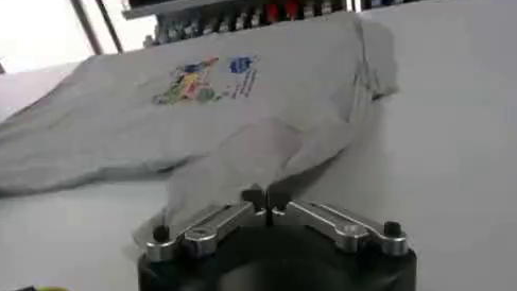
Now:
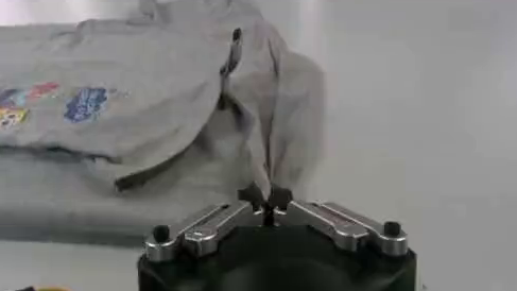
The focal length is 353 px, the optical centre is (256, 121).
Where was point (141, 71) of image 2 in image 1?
[204, 132]
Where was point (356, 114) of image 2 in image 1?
[424, 160]
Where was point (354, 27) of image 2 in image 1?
[409, 59]
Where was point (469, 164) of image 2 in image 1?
out of view
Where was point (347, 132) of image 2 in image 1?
[417, 182]
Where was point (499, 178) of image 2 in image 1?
out of view
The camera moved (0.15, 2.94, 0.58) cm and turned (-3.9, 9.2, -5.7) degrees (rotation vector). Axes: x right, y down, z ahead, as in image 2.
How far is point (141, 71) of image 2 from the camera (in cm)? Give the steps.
In image 1: (204, 132)
Lens distortion: small
Corrected for the turn = (204, 132) rotated by (3.9, -9.2, 5.7) degrees = (145, 100)
Parallax in y = 100 - 71 = 29 px
Pixels from centre = 100 - 121 = -21 px
Depth = (focal length × move down - pixels from centre × move ahead) / parallax = (353 × 2.94 - (-21) × 0.58) / 29 = (1037.82 - (-12.18)) / 29 = 1050 / 29 = 36.2 cm
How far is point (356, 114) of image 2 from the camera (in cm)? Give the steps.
In image 1: (424, 160)
Lens distortion: small
Corrected for the turn = (424, 160) rotated by (3.9, -9.2, 5.7) degrees = (355, 147)
Parallax in y = 147 - 114 = 33 px
Pixels from centre = 147 - 121 = 26 px
Depth = (focal length × move down - pixels from centre × move ahead) / parallax = (353 × 2.94 - 26 × 0.58) / 33 = (1037.82 - 15.08) / 33 = 1022.74 / 33 = 31.0 cm
